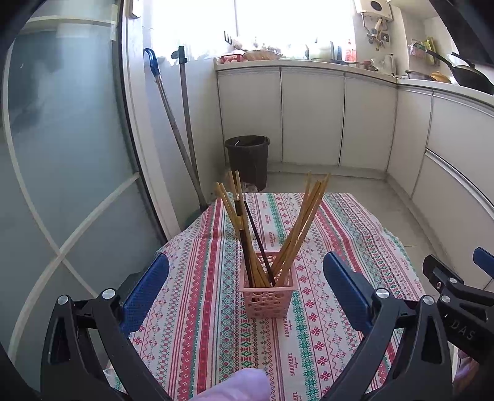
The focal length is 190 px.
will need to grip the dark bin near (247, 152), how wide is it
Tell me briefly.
roughly 213 millimeters
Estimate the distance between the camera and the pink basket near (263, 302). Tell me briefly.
Close to 244 millimeters.
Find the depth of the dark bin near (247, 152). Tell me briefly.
It's 975 millimeters away.
